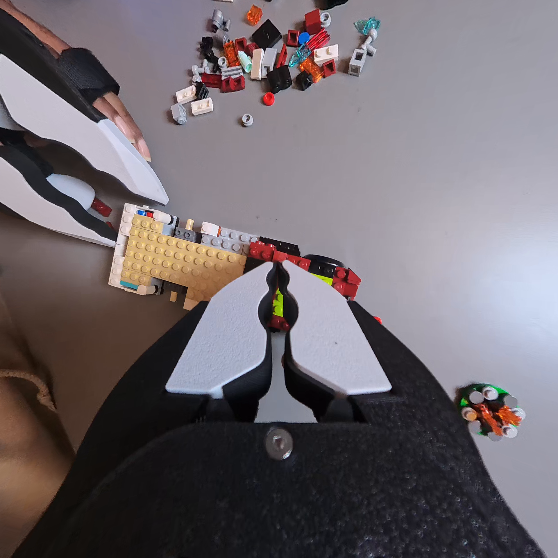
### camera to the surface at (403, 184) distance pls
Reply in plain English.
15.6 centimeters from the camera.

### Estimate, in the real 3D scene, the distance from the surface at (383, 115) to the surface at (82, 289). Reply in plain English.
roughly 27.9 centimeters

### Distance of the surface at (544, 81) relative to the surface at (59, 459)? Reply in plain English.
~45.4 centimeters

